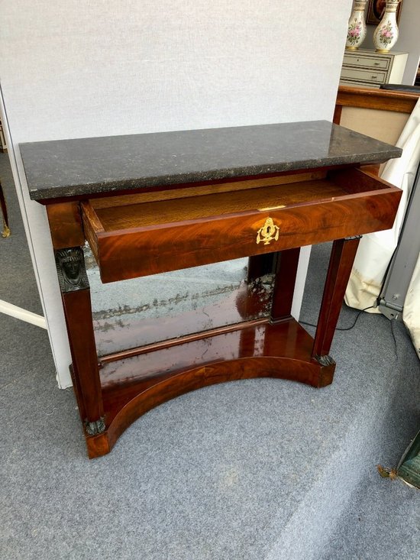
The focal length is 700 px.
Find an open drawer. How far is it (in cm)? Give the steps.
Location: (232, 221)
Endpoints: (88, 239), (399, 195)
Size in pixels = √((399 - 88)² + (239 - 195)²) = 314 px
True size ≈ 77.2 cm
Distance = focal length · true size / size in pixels = 700 · 77.2 / 314 = 172.1 cm
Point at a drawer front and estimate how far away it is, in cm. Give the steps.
Location: (237, 235)
Endpoints: (97, 258), (397, 205)
Size in pixels = √((397 - 97)² + (258 - 205)²) = 305 px
True size ≈ 71.8 cm
Distance = focal length · true size / size in pixels = 700 · 71.8 / 305 = 164.8 cm
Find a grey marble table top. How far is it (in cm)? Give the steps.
Location: (191, 157)
Endpoints: (26, 169), (399, 148)
Size in pixels = √((399 - 26)² + (169 - 148)²) = 374 px
True size ≈ 93.2 cm
Distance = focal length · true size / size in pixels = 700 · 93.2 / 374 = 174.4 cm
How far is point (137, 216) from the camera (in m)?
1.74
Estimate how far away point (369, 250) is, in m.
2.58
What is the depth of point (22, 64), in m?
1.70
